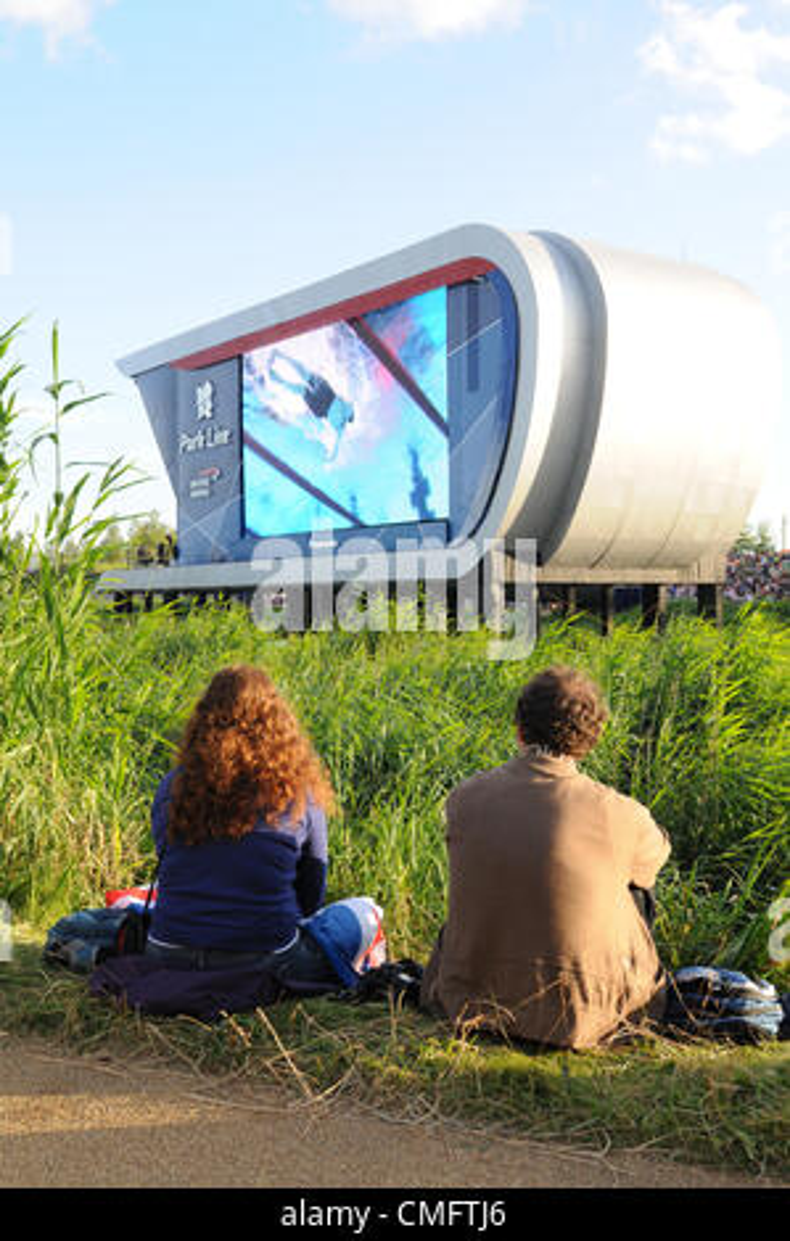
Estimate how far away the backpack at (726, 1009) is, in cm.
345.3
